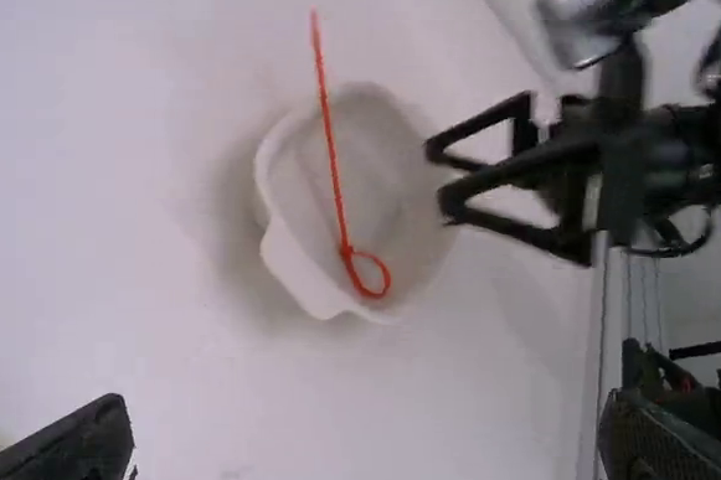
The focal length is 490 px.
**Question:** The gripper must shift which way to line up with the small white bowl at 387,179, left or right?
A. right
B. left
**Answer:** A

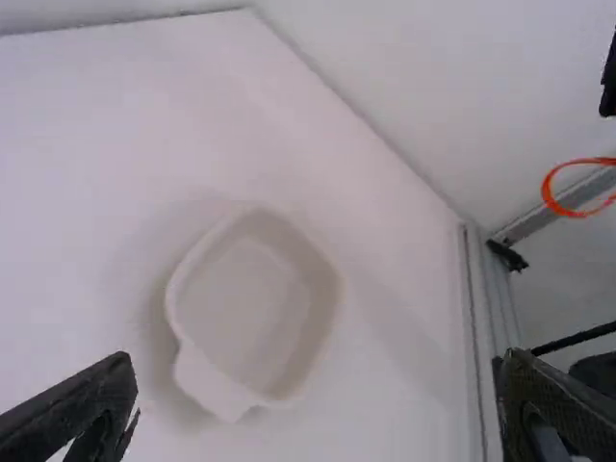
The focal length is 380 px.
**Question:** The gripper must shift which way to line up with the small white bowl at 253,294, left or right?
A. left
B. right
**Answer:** A

